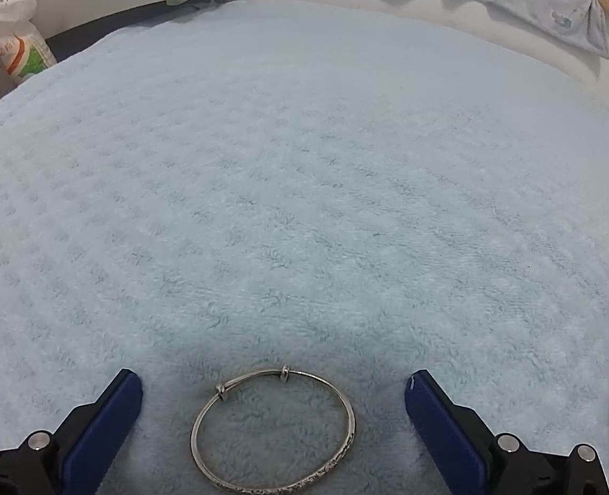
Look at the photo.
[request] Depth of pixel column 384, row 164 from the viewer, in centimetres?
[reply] 18.8
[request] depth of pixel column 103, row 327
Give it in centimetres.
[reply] 10.9
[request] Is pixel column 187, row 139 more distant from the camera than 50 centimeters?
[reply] No
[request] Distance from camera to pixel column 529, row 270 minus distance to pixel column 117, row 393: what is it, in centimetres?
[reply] 6.2
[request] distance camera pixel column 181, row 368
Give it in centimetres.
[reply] 10.2
